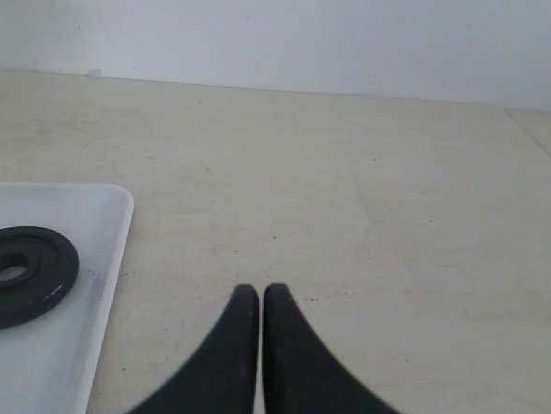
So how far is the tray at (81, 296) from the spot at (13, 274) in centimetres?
5.7 centimetres
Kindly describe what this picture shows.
The picture shows a dark two-fingered gripper in front of a largely bare, light wood-coloured surface, with a black, disc-shaped object resting in a pale tray at the left and a plain pale background beyond.
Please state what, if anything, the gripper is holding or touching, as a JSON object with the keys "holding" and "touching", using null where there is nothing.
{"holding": null, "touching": null}
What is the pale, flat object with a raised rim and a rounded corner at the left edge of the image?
It appears to be a light-coloured tray, only part of which is in view.
